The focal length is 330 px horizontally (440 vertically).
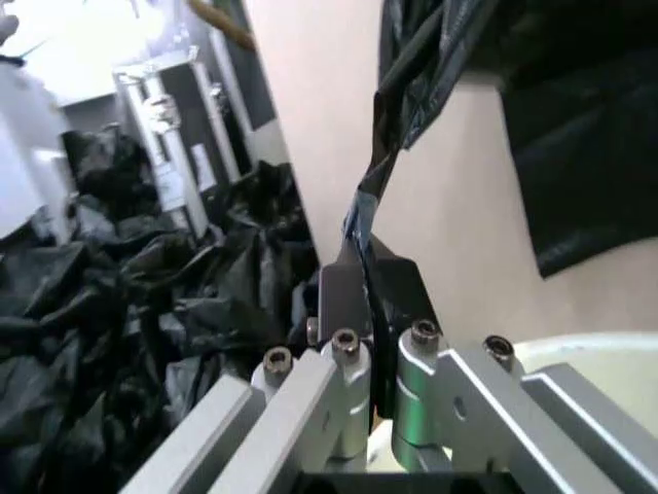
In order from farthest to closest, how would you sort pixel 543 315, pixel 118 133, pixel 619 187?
pixel 118 133
pixel 543 315
pixel 619 187

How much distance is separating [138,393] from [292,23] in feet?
1.896

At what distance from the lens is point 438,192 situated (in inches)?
20.14

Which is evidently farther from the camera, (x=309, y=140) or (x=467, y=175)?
(x=309, y=140)

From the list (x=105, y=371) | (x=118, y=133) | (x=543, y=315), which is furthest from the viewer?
(x=118, y=133)

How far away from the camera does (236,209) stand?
912mm

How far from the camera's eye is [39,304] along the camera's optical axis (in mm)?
590

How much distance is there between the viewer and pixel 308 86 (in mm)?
630

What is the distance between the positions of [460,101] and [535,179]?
14.2cm

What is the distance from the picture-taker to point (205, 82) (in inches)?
37.55

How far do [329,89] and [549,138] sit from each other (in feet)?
1.229

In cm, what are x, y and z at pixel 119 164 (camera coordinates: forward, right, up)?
(83.4, -52.3, 16.3)

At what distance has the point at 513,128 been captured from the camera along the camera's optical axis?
0.347 meters

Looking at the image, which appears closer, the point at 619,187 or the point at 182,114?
the point at 619,187

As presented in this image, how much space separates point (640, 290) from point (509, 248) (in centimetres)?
13.6

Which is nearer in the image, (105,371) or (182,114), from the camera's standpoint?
(105,371)

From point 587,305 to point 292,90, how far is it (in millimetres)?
537

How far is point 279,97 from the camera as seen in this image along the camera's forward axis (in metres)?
0.673

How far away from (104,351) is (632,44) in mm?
790

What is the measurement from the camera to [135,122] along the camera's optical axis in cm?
86.5

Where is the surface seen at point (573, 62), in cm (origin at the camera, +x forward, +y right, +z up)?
(29.8, 22.3, 12.7)

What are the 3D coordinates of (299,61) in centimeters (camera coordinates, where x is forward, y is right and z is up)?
(62.4, -5.1, 26.6)

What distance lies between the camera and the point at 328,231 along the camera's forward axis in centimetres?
70.2
